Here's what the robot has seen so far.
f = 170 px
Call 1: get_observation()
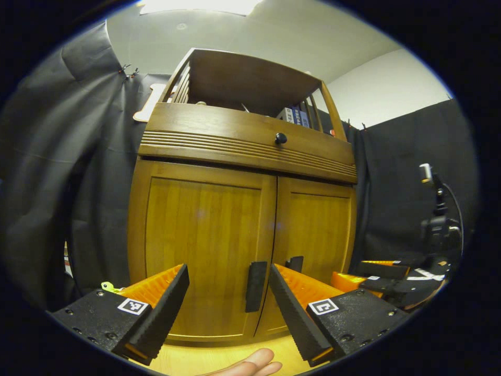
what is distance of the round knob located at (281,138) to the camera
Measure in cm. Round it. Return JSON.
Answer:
{"answer_cm": 33}
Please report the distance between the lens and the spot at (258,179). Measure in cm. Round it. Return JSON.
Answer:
{"answer_cm": 32}
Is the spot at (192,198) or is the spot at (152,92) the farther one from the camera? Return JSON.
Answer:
{"answer": "spot at (152,92)"}
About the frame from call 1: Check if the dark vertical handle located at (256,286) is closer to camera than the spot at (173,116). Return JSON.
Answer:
{"answer": true}
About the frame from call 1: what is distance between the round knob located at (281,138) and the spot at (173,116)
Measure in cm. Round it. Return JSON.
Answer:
{"answer_cm": 23}
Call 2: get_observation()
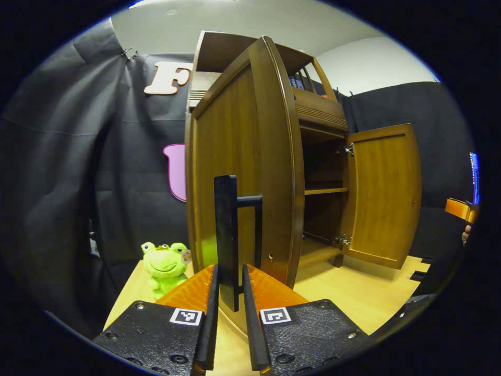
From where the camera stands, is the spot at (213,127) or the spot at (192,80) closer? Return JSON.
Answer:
{"answer": "spot at (213,127)"}
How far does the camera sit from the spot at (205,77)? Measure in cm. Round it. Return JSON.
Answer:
{"answer_cm": 33}
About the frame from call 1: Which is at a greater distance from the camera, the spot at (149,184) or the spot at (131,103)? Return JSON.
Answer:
{"answer": "spot at (131,103)"}
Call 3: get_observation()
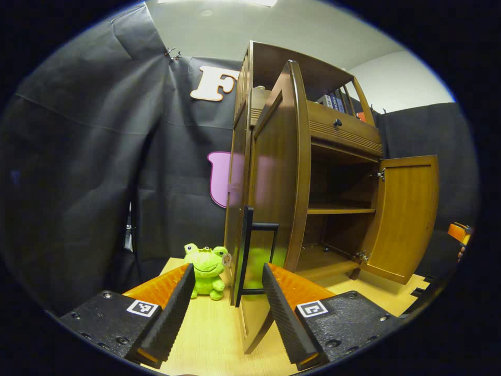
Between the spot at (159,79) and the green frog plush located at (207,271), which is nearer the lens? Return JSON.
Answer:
{"answer": "green frog plush located at (207,271)"}
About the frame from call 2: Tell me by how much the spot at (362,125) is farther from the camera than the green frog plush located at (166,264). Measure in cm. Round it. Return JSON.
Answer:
{"answer_cm": 71}
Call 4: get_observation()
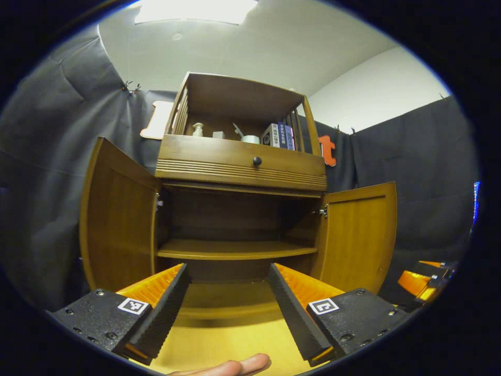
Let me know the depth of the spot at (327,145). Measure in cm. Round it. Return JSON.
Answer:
{"answer_cm": 115}
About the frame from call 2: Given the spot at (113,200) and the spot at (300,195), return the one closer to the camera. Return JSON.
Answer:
{"answer": "spot at (300,195)"}
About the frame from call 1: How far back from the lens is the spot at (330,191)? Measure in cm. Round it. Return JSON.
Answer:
{"answer_cm": 38}
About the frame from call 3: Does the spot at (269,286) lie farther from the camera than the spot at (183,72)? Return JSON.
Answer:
{"answer": false}
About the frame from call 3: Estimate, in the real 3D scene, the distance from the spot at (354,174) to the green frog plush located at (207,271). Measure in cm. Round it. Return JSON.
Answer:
{"answer_cm": 74}
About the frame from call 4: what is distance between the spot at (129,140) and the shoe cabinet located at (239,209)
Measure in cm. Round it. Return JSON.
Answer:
{"answer_cm": 73}
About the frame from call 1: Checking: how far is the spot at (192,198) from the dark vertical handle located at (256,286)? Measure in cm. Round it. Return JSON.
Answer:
{"answer_cm": 21}
